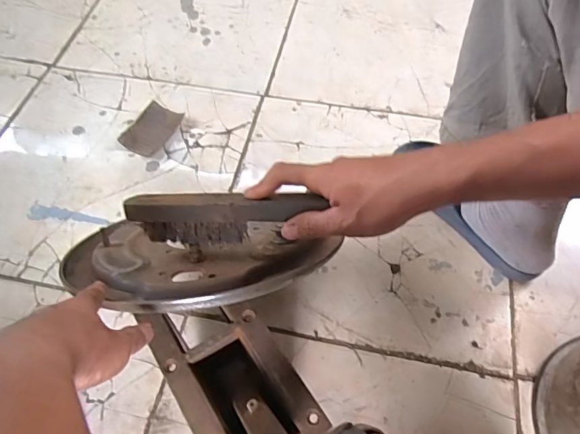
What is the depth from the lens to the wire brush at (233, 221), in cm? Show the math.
Opposite edges: (123, 208), (327, 208)
Physical span parallel to the image plane ≈ 18.3 cm
Span in pixels = 327 − 123 = 204 px
Focal length ≈ 450 px
Distance from the camera = focal length × physical span / span in pixels = 450 × 18.3 / 204 = 40.4 cm
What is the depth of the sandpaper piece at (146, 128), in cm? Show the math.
Opposite edges: (170, 110), (131, 151)
Physical span parallel to the image plane ≈ 9.4 cm
Span in pixels = √((170 − 131)² + (151 − 110)²) = 57 px
Distance from the camera = focal length × physical span / span in pixels = 450 × 9.4 / 57 = 74.2 cm
